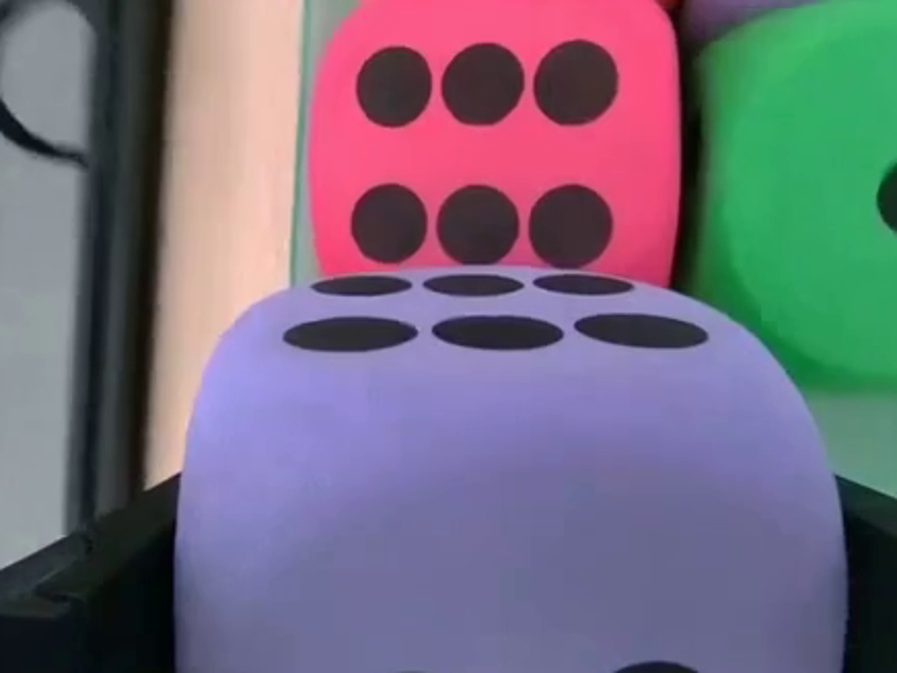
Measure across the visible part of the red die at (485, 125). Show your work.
True span: about 5.7 cm
Opposite edges: (312, 121), (678, 130)
Apparent span = sqrt((678 - 312)^2 + (130 - 121)^2) = 366 px
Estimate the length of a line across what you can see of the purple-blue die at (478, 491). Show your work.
True span: about 7.0 cm
Opposite edges: (182, 491), (834, 491)
Apparent span = 834 - 182 = 652 px
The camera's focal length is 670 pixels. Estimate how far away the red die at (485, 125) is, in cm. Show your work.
Depth = focal length * true span / apparent span = 670 * 5.7 / 366 = 10.4 cm
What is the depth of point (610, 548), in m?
0.063
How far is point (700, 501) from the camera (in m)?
0.065
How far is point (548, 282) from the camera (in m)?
0.093
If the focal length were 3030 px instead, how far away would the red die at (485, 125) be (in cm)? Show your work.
Depth = focal length * true span / apparent span = 3030 * 5.7 / 366 = 47.2 cm
